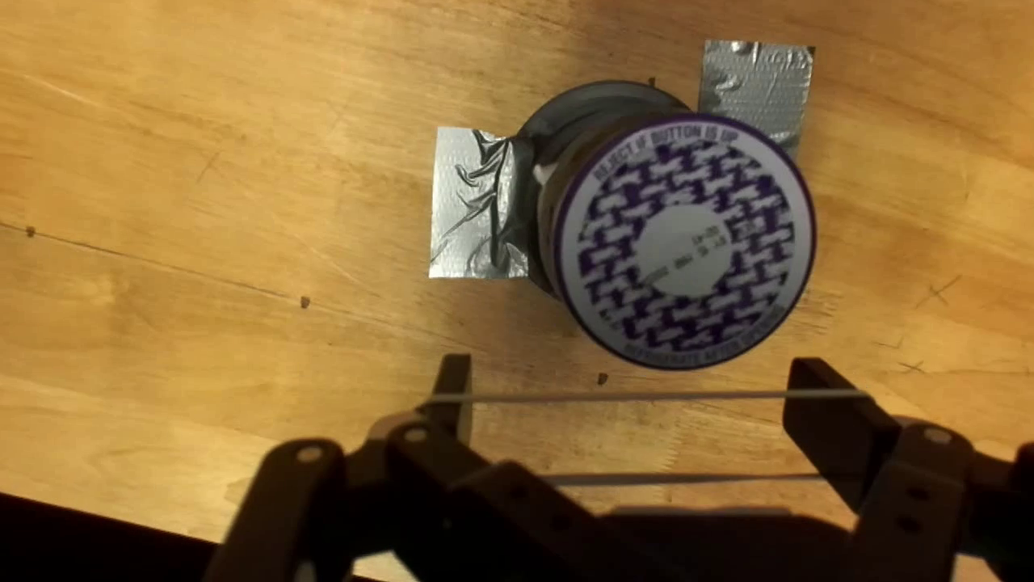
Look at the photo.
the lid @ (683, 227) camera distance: 14.4 centimeters
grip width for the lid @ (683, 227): 6.3 centimeters
